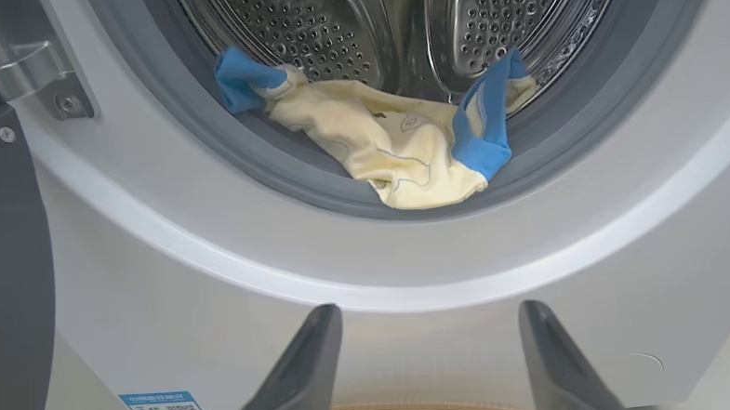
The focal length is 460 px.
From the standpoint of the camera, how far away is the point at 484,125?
11.74 inches

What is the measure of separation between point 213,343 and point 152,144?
0.16 m

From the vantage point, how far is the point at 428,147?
1.025ft

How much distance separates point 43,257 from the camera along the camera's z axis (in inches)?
9.84

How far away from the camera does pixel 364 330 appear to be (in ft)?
1.19

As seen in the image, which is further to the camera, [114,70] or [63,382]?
[63,382]

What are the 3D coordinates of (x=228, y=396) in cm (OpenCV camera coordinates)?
(-12.3, 17.3, 40.6)

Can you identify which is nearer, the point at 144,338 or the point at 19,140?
the point at 19,140

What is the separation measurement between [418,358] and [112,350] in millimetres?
247

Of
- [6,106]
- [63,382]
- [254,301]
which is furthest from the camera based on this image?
[63,382]

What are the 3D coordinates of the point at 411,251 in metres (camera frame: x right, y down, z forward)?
(0.036, 0.036, 0.352)

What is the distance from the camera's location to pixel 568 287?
344 millimetres

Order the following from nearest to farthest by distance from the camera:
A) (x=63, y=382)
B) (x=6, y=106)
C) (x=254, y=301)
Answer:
(x=6, y=106) → (x=254, y=301) → (x=63, y=382)

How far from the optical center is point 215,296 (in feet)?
1.12

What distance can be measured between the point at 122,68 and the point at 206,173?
7.5 cm

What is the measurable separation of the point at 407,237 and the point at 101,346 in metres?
0.26

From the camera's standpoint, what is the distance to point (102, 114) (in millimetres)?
288

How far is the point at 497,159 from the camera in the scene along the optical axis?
296mm

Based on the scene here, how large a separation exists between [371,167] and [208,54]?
0.12 m

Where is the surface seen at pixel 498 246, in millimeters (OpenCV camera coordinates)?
(105, 32, 346)

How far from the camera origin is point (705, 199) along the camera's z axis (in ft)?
0.98

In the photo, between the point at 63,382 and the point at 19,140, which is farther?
the point at 63,382
